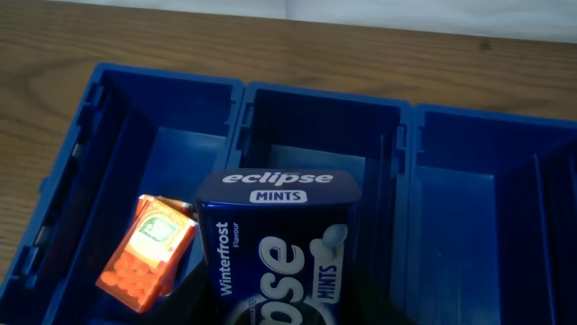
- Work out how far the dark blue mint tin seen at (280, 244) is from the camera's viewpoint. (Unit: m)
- 0.066 m
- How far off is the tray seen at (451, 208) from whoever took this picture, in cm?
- 22.5 cm
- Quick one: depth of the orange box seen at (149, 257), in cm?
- 17.8 cm
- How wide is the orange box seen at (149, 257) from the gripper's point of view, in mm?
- 38 mm
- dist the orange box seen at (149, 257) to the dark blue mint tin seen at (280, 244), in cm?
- 14.4 cm
